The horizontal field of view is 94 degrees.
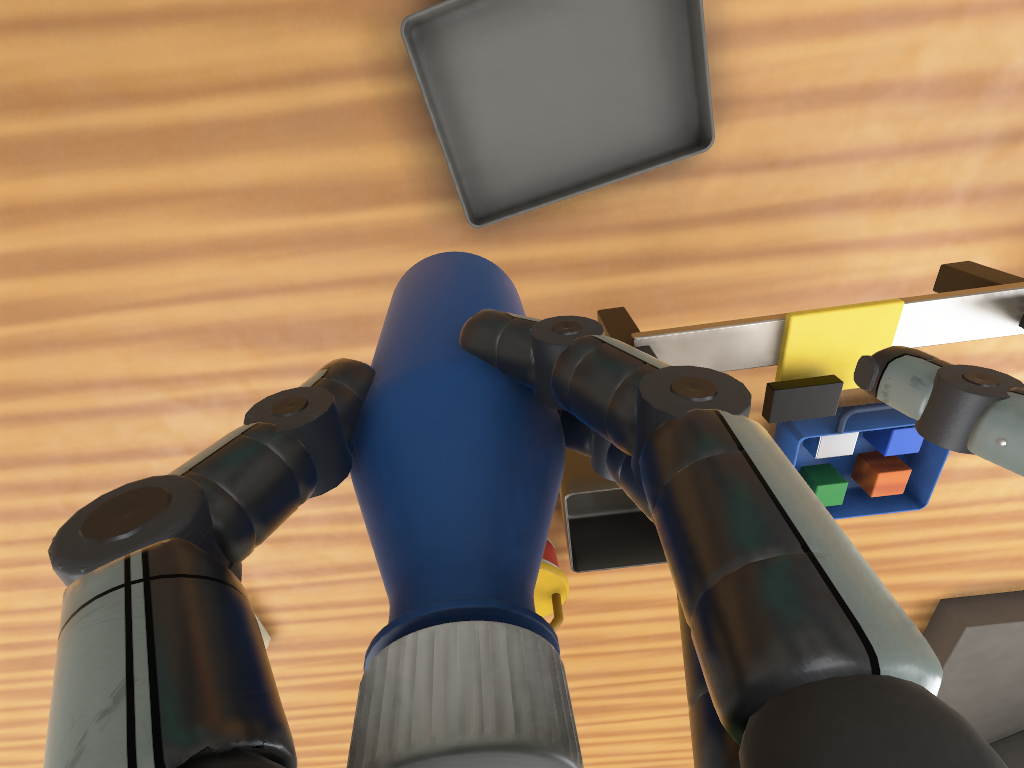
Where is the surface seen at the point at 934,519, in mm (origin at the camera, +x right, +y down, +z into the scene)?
(600, 192, 675)

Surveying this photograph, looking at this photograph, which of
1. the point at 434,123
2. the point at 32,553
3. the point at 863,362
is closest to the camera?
the point at 863,362

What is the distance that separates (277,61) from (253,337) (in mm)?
258

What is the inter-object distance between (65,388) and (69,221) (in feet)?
0.650

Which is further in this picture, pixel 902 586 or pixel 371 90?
pixel 902 586

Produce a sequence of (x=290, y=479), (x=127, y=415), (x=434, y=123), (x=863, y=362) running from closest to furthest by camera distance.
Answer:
(x=290, y=479), (x=863, y=362), (x=434, y=123), (x=127, y=415)

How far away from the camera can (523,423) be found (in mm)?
105

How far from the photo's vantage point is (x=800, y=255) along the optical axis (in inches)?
18.86

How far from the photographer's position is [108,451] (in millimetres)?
574

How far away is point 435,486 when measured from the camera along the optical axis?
0.294ft

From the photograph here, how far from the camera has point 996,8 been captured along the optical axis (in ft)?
1.256

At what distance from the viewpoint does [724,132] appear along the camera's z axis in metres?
0.422

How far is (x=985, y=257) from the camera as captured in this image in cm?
48.6

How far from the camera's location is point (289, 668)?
81.0 centimetres

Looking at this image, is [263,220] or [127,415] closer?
[263,220]

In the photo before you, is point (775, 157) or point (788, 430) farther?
point (788, 430)

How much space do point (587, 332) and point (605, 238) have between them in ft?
1.292

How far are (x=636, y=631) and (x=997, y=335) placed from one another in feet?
2.094

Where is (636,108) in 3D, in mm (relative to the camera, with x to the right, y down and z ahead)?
(107, -236, 408)

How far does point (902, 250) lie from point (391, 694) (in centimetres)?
61.0

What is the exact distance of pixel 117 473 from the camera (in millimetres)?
591

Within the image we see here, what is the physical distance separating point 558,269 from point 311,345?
27.5 centimetres

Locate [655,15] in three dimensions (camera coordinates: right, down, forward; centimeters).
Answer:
(11.3, -29.1, 37.6)
